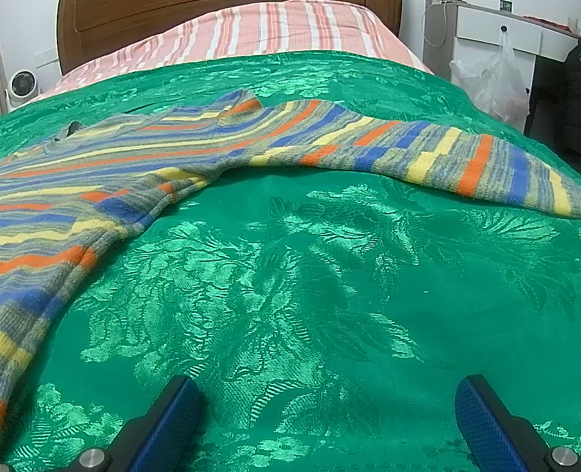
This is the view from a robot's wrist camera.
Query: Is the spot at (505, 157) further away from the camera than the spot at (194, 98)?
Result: nope
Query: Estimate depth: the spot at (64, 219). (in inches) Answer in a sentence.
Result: The camera is separated from the spot at (64, 219) by 7.9 in.
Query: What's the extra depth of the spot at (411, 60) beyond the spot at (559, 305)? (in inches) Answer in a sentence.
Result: Compared with the spot at (559, 305), the spot at (411, 60) is farther from the lens by 38.1 in.
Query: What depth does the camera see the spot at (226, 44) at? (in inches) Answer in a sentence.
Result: The z-distance from the camera to the spot at (226, 44) is 50.1 in.
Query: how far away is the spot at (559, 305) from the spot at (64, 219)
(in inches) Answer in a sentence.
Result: From the spot at (64, 219) to the spot at (559, 305) it is 10.6 in.
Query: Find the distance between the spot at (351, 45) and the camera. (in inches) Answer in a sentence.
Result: The camera's distance to the spot at (351, 45) comes out to 48.2 in.
